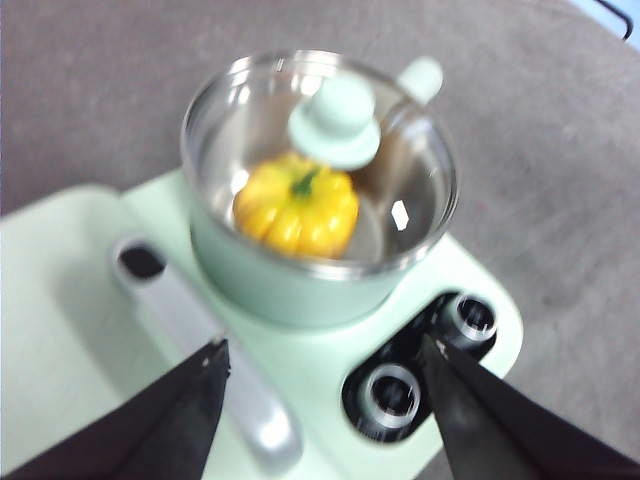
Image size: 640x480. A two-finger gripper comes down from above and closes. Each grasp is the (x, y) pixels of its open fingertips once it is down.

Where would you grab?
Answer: [[331, 431], [423, 362]]

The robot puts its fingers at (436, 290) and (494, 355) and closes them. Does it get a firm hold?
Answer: No

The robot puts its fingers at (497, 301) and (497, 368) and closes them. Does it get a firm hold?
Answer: No

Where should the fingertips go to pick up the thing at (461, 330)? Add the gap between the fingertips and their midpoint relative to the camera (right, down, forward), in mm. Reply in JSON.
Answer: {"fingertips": [[463, 358], [467, 291]], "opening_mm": 51, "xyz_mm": [96, 58, 318]}

